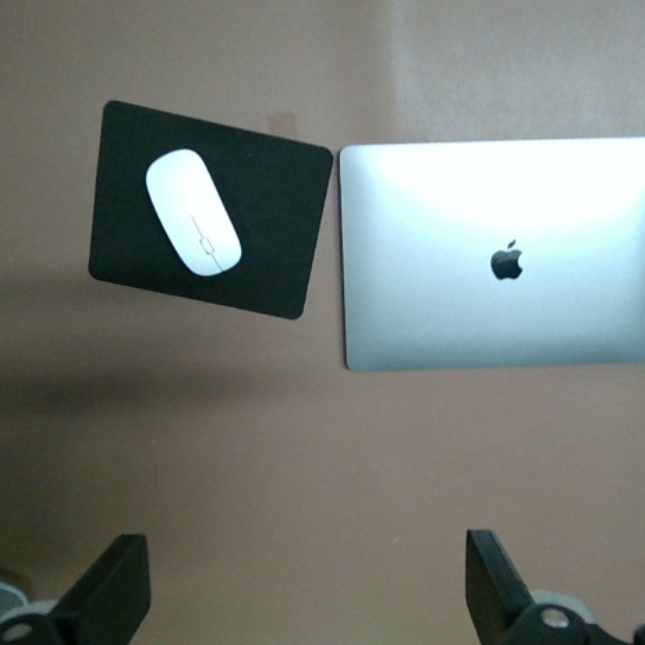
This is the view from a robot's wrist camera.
Seen from the camera, the closed laptop lies at a depth of 50.4 centimeters.
Before approaching the mouse, the arm must first move 12.3 centimeters to the left and 14.7 centimeters up.
The sideways and vertical offset from the gripper's axis to the closed laptop is 16.2 centimeters to the right and 11.4 centimeters up.
Along the gripper's pointing direction, the mouse lies ahead of the fingertips by 32.3 centimeters.
